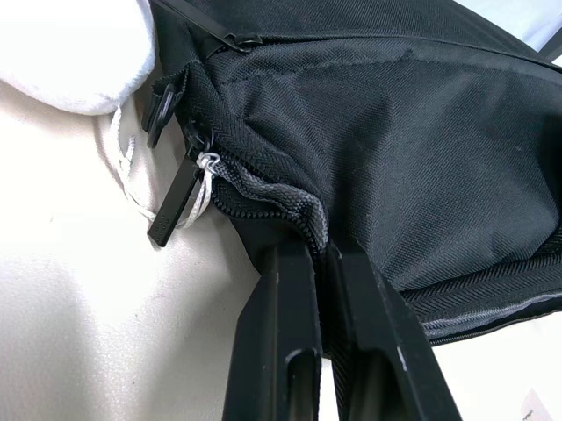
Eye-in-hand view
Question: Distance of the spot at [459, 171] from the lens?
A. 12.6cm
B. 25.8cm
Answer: A.

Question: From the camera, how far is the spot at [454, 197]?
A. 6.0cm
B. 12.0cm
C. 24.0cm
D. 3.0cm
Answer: B.

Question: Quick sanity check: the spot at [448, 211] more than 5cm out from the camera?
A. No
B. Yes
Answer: B.

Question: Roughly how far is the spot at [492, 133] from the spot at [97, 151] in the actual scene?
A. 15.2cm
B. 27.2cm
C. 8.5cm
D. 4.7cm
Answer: A.

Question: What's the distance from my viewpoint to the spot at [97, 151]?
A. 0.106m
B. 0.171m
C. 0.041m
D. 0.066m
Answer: A.

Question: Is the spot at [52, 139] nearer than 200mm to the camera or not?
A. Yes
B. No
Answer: A.

